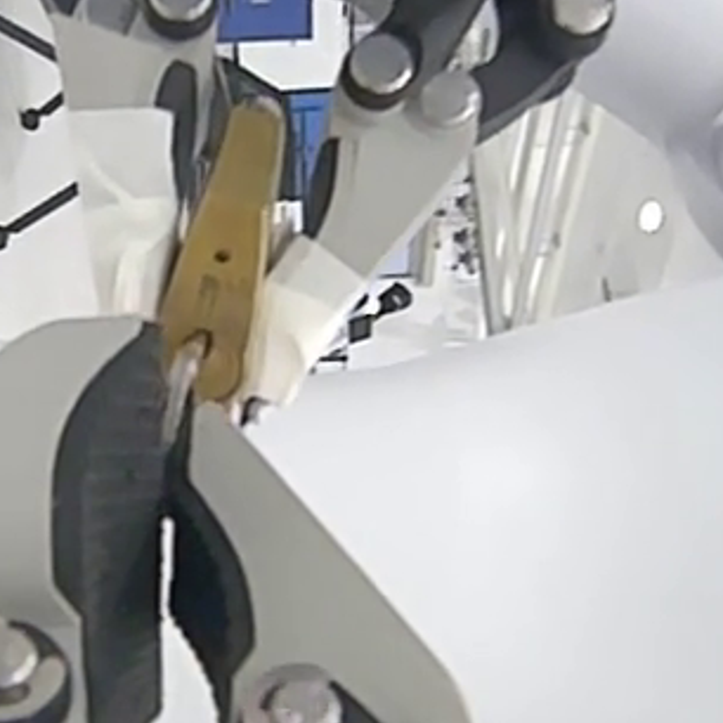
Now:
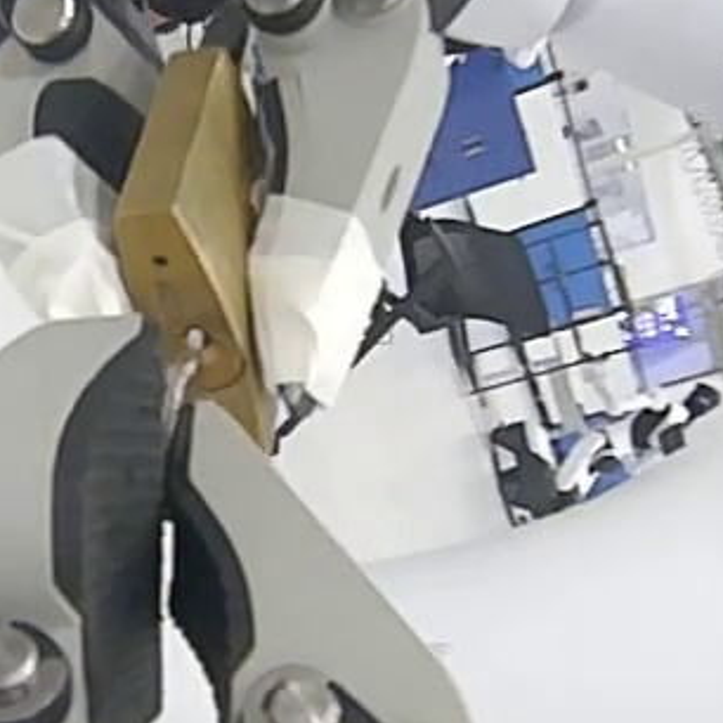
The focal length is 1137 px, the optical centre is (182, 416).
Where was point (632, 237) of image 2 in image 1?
hidden
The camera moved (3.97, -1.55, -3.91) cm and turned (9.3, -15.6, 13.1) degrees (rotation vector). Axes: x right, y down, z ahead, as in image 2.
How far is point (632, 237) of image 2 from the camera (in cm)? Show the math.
In image 1: hidden, so can't triangulate
Depth by eye ≈ 506.2 cm
